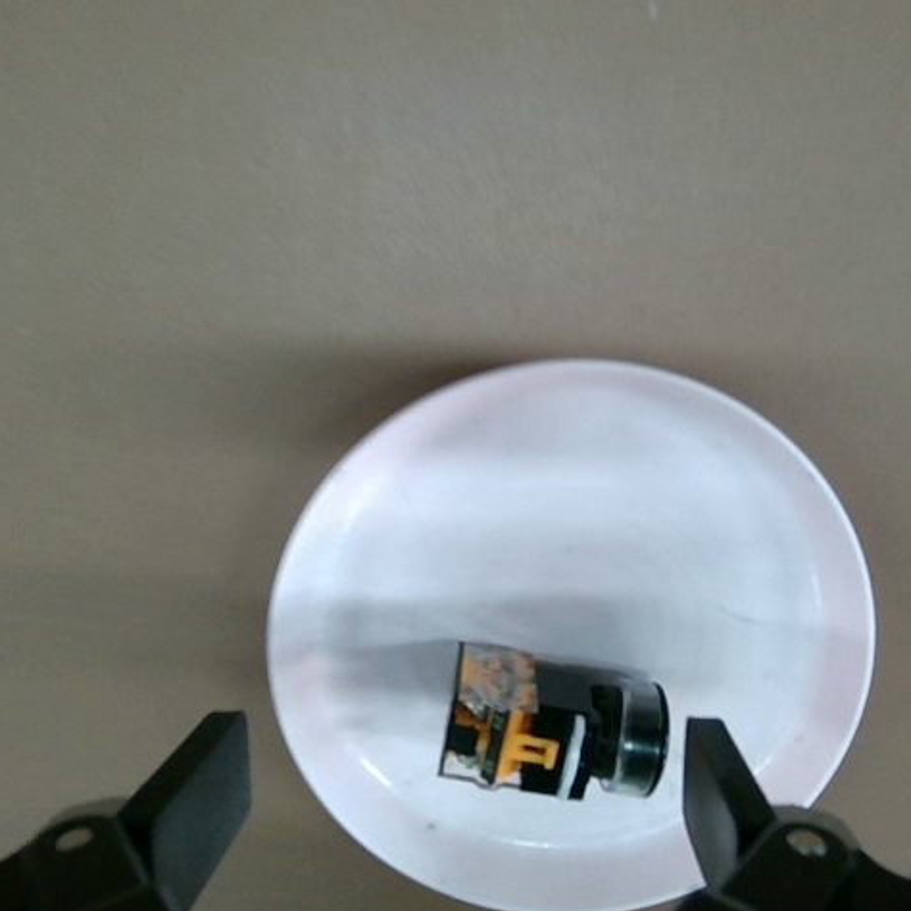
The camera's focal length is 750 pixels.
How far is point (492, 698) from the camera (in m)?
0.214
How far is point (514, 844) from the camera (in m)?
0.255
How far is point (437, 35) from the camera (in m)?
0.206
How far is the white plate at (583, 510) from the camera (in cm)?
23.3
